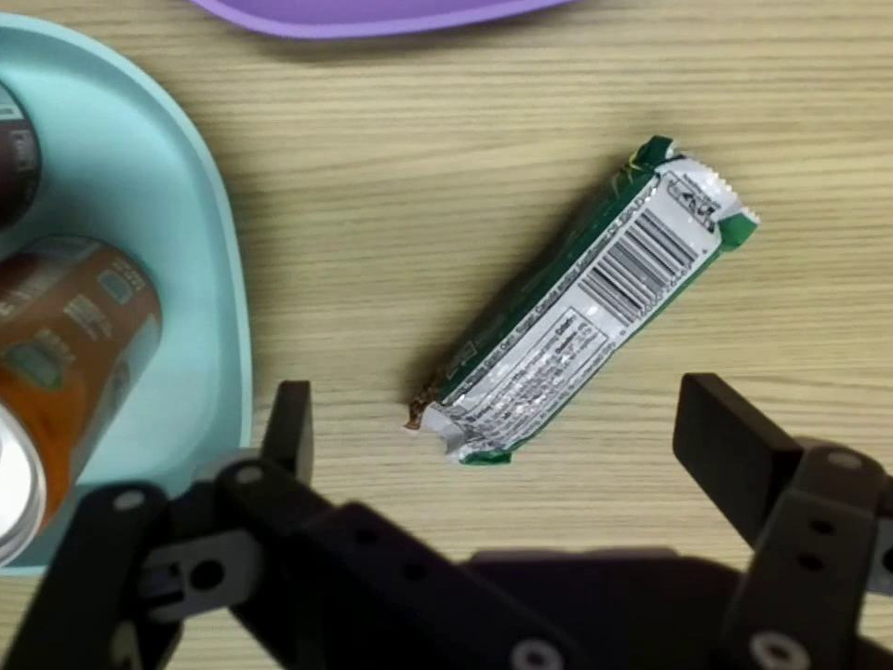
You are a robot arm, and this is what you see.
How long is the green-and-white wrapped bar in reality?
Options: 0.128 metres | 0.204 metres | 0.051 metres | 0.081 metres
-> 0.128 metres
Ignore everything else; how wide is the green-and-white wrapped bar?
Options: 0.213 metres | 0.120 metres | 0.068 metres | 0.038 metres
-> 0.038 metres
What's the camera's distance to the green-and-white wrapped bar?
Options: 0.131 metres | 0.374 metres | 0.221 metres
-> 0.221 metres
